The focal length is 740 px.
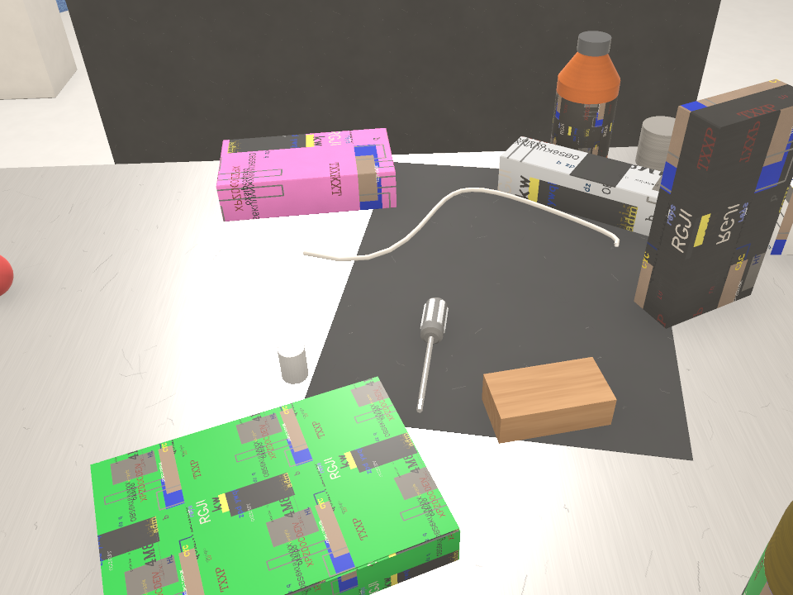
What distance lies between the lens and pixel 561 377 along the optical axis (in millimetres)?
506

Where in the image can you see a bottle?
(586,97)

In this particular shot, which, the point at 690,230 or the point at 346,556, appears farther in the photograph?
the point at 690,230

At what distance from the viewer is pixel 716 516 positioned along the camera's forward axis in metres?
0.448

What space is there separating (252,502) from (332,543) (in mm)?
55

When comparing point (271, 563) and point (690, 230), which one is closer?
point (271, 563)

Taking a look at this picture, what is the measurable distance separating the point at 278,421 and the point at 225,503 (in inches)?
2.56

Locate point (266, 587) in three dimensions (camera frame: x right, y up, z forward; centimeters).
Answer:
(-6.8, -15.1, 38.8)

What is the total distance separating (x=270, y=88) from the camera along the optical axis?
109.5 centimetres

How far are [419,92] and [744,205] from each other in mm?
658

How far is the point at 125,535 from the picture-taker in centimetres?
41.4

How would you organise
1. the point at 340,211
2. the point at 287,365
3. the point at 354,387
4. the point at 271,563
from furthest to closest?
the point at 340,211, the point at 287,365, the point at 354,387, the point at 271,563

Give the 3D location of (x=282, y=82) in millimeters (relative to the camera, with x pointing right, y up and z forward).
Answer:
(-166, 315, 1089)

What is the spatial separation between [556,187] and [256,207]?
0.924 feet

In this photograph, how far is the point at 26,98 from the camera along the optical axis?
282.2cm

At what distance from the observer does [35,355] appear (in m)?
0.573

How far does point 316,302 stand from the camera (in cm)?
61.3

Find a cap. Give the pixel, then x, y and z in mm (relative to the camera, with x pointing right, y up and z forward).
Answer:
(292,361), at (-73, -45, 528)

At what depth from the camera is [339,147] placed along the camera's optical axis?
734 mm
